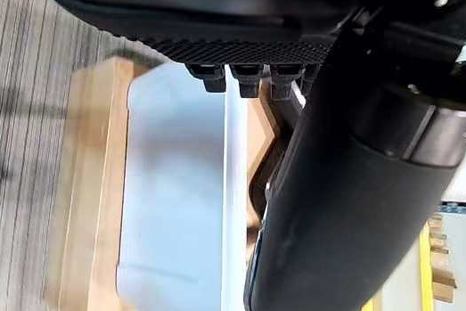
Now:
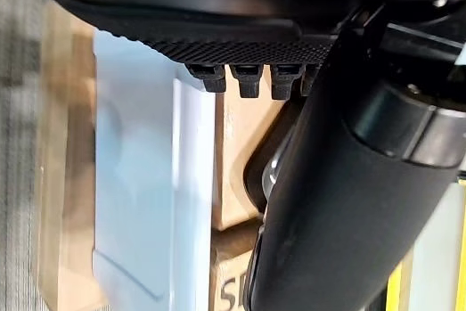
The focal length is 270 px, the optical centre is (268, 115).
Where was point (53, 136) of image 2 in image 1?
[80, 171]
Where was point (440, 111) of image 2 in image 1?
on the gripper
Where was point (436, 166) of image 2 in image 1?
on the gripper
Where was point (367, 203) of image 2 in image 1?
on the gripper
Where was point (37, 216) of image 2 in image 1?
[53, 246]
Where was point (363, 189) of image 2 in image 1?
on the gripper
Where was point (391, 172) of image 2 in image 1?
on the gripper
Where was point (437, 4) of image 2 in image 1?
on the gripper
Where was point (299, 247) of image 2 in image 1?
on the gripper
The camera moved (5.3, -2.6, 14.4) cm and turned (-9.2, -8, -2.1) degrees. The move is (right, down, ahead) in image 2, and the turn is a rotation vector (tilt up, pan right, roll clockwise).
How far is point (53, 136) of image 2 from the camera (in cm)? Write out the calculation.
Match in image 1: (80, 171)
Lens distortion: small
Without the rotation = (80, 171) rotated by (9.2, 8, 2.1) degrees = (133, 119)
Shift in x = 133 − 53 = 80 px
Pixels from centre = 133 − 268 = -135 px
Depth = (focal length × move right − pixels from centre × move ahead) / shift = (270 × 5.3 − (-135) × 14.4) / 80 = (1431 − (-1944)) / 80 = 3375 / 80 = 42.2 cm
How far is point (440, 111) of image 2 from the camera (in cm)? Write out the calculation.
Match in image 1: it moves with the camera, so can't triangulate
Depth by eye ≈ 4.8 cm
